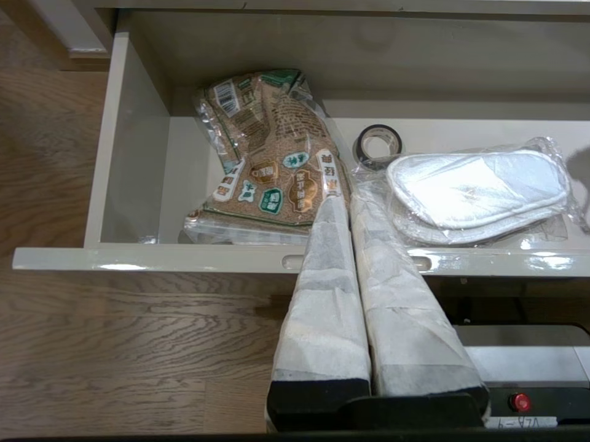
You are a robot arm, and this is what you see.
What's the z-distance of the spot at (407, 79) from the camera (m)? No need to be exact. Close to 0.57 m.
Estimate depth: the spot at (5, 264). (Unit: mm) Estimated at 966 mm.
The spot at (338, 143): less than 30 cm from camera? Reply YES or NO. NO
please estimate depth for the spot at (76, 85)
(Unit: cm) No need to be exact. Estimated at 111 cm.
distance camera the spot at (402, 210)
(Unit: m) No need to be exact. 0.49 m.
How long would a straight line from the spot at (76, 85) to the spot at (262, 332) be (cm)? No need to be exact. 83 cm
